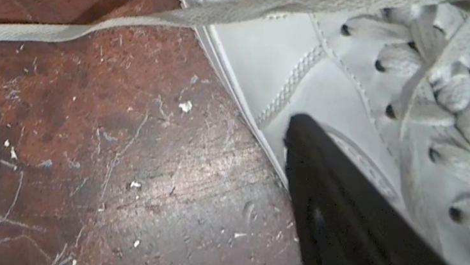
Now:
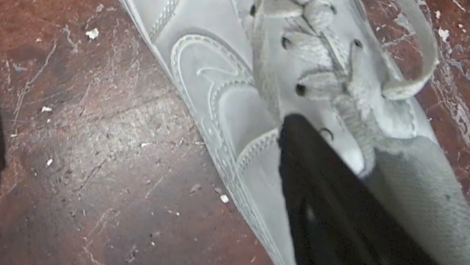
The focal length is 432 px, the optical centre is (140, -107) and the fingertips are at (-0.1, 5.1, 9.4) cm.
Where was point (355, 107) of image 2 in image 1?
out of view
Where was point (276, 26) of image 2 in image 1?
[422, 135]
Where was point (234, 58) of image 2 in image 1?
[365, 163]
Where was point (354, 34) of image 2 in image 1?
out of view
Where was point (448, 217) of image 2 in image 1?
out of view
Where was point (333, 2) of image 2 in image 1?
out of view
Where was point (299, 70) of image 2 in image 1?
[453, 190]
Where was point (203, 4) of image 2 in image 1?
[326, 95]
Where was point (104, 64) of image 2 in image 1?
[196, 140]
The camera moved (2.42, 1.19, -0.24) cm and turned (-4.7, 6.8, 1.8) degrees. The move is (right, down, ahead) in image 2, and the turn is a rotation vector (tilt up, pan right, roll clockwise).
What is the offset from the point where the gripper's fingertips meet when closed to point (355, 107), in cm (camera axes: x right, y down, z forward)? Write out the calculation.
In image 1: out of view, so can't triangulate
Estimated depth: about 13.1 cm
Right of the camera: about 6.6 cm
Down from the camera: about 6.1 cm
Offset = (right, down, depth) - fingertips = (6.6, 6.1, 13.1) - (-0.1, 5.1, 9.4) = (6.7, 1.0, 3.7) cm
Between the fingers? no
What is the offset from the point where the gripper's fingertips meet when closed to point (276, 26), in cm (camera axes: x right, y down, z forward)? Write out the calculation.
In image 1: (422, 135)
Lens distortion: small
Corrected for the turn = (422, 135) rotated by (4.7, -6.8, -1.8) degrees = (351, 69)
Shift in x = 351 - 276 = 75 px
Pixels from centre = 351 - 140 = 211 px
Depth = (focal length * move right - pixels from centre * move ahead) / shift = (432 * 2.42 - 211 * (-0.24)) / 75 = (1045.44 - (-50.64)) / 75 = 1096.08 / 75 = 14.6 cm
Right of the camera: about 4.6 cm
Down from the camera: about 4.2 cm
Offset = (right, down, depth) - fingertips = (4.6, 4.2, 14.6) - (-0.1, 5.1, 9.4) = (4.7, -0.9, 5.2) cm
Between the fingers? no
